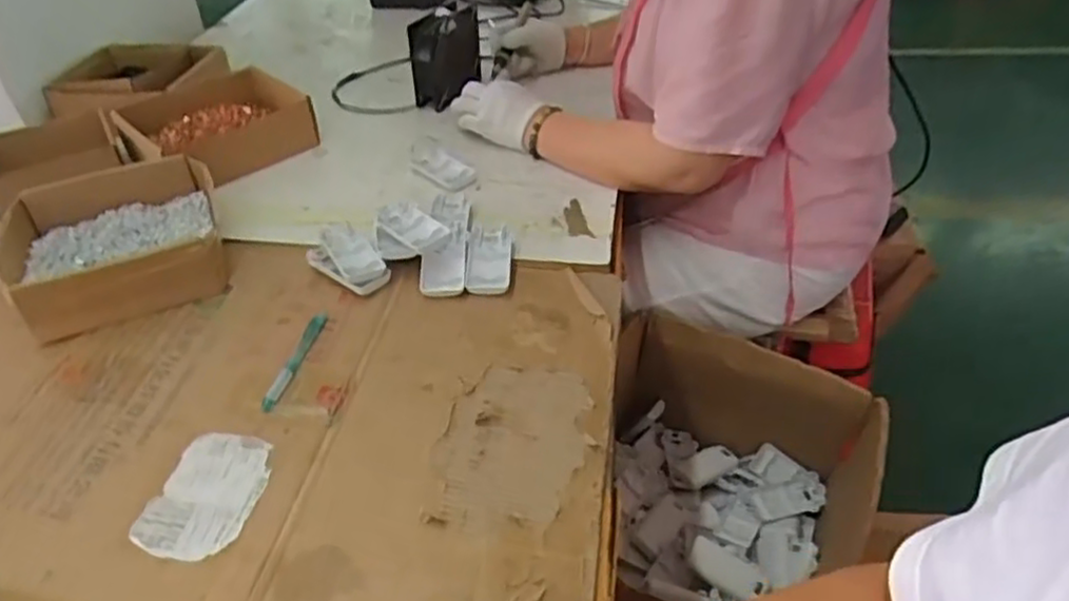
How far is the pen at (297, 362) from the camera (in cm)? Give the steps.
Opposite edges: (323, 313), (264, 412)
True span parallel to the image plane ≈ 10.9 cm
Span in the image = √((323 − 264)² + (412 − 313)²) = 115 px
Focal length ≈ 730 px
Distance from the camera = focal length × true span ÷ span in the image = 730 × 10.9 ÷ 115 = 69.2 cm
